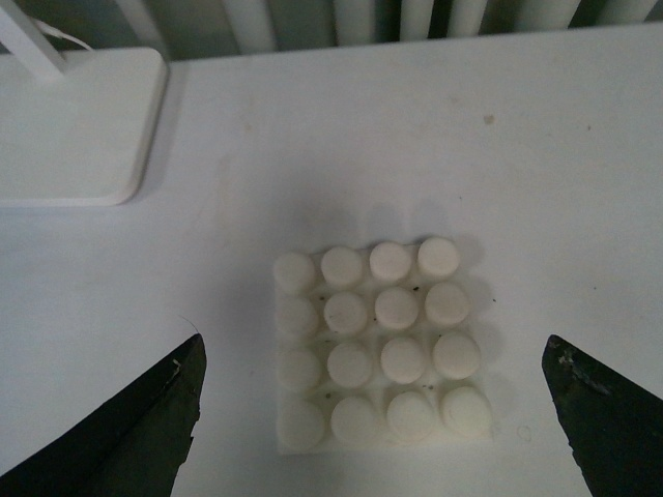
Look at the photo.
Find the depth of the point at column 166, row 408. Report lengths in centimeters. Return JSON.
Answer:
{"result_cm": 7.9}
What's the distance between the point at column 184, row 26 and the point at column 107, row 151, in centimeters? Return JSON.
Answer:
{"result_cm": 17.5}
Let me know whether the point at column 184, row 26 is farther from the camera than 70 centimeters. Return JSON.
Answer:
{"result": false}
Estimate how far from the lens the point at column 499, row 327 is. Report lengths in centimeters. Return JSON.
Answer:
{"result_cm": 25.8}
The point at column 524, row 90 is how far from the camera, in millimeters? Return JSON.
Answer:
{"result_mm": 330}
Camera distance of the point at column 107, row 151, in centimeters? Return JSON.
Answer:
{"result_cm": 32.2}
